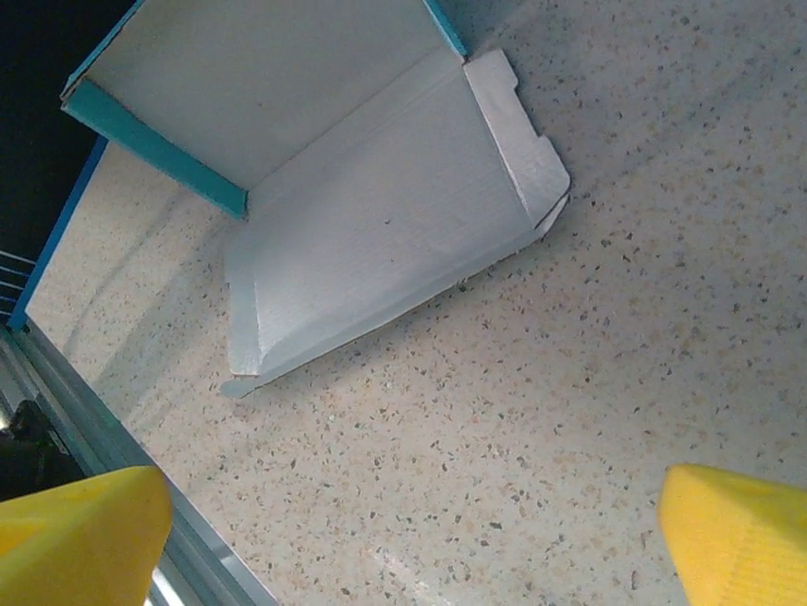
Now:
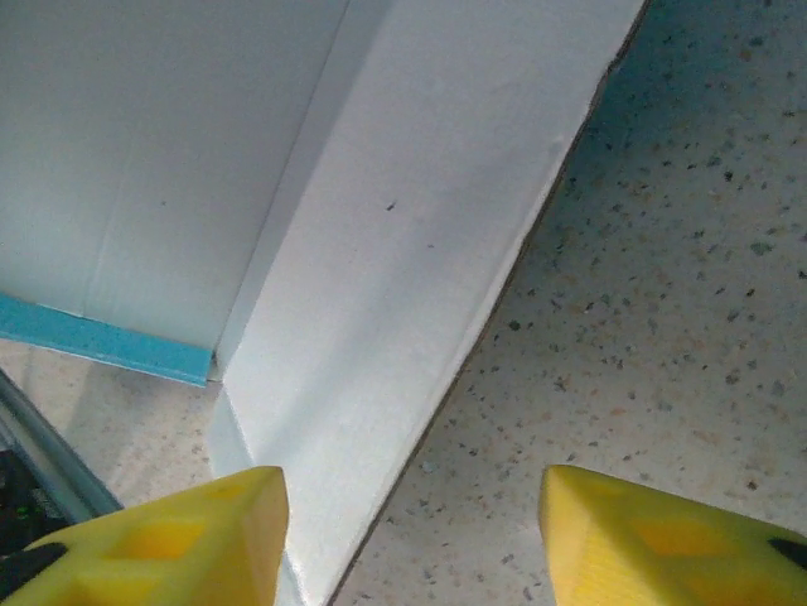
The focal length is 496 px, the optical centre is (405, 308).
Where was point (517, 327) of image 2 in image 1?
[464, 289]
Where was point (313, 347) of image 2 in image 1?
[324, 303]
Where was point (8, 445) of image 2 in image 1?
[32, 396]
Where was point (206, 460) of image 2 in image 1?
[217, 394]
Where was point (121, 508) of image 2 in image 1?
[131, 441]
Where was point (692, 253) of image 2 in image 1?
[570, 245]
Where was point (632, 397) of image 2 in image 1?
[527, 330]
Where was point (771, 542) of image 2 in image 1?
on the gripper
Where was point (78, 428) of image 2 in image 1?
[107, 378]
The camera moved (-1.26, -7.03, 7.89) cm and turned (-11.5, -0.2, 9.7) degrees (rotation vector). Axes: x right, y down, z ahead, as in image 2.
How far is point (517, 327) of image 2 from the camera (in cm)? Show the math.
In image 1: (464, 289)
Lens distortion: small
Corrected for the turn = (464, 289) rotated by (11.5, 0.2, -9.7) degrees = (455, 177)
Parallax in y = 177 - 327 = -150 px
Pixels from centre = 177 - 308 = -131 px
Depth = (focal length * move down - pixels from centre * move ahead) / parallax = (496 * (-7.03) - (-131) * 7.89) / (-150) = (-3486.88 - (-1033.59)) / (-150) = -2453.29 / (-150) = 16.4 cm
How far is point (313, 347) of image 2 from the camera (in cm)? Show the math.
In image 1: (324, 303)
Lens distortion: small
Corrected for the turn = (324, 303) rotated by (11.5, 0.2, -9.7) degrees = (316, 216)
Parallax in y = 216 - 347 = -131 px
Pixels from centre = 216 - 308 = -92 px
Depth = (focal length * move down - pixels from centre * move ahead) / parallax = (496 * (-7.03) - (-92) * 7.89) / (-131) = (-3486.88 - (-725.88)) / (-131) = -2761 / (-131) = 21.1 cm
